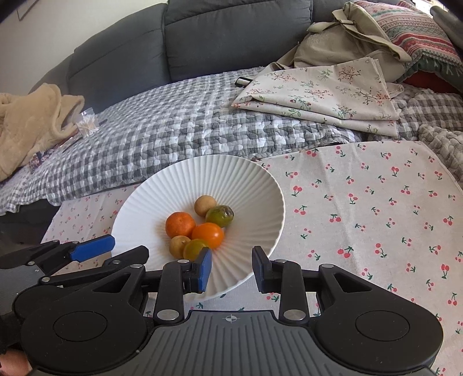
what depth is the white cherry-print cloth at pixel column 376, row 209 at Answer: 9.0 inches.
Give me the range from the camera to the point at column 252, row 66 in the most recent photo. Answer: Maybe 26.0 inches.
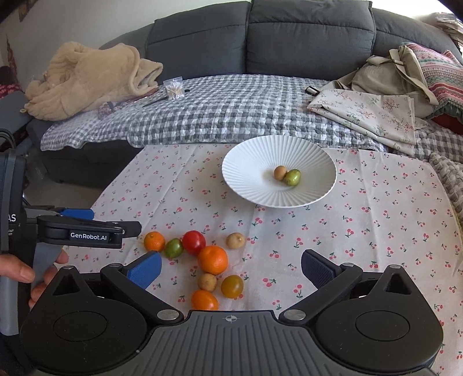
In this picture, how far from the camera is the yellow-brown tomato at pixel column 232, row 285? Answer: It's about 10.5 inches away.
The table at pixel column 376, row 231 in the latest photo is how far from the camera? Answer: Around 11.9 inches.
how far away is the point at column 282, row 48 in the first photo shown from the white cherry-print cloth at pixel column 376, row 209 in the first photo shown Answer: 25.3 inches or so.
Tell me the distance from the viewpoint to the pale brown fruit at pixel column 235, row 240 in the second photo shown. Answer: It's 12.5 inches away.
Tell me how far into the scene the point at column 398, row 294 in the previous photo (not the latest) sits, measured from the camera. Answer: Maybe 6.1 inches.
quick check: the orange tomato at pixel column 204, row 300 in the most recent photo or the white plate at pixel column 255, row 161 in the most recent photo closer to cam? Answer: The orange tomato.
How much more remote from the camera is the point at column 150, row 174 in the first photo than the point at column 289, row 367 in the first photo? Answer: Roughly 13.3 inches farther from the camera.
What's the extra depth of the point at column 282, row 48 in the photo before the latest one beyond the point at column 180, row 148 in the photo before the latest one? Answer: Roughly 8.7 inches farther from the camera.
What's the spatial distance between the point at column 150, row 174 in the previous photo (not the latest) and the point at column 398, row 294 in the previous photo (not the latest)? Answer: Around 16.2 inches.
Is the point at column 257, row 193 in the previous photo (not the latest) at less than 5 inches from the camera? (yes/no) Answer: No
